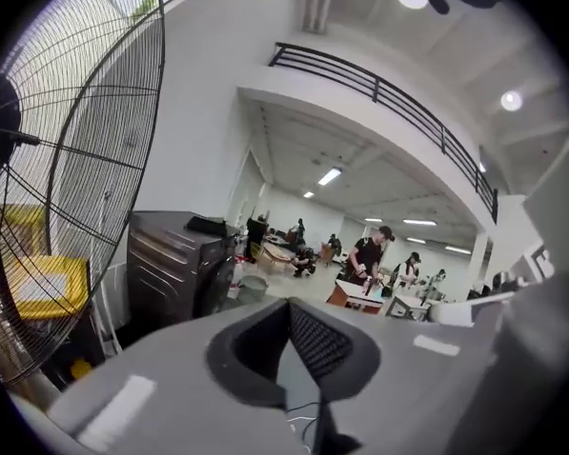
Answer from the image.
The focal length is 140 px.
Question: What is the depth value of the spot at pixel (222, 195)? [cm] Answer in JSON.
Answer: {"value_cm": 214.0}

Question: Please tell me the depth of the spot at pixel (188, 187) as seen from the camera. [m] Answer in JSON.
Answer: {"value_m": 1.268}

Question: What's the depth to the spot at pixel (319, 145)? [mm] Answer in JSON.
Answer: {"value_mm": 2424}

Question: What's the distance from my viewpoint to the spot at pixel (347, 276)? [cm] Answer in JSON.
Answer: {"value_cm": 197.1}

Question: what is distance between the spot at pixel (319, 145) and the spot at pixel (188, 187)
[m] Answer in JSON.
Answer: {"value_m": 2.291}

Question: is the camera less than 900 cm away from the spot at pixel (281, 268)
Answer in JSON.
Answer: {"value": true}

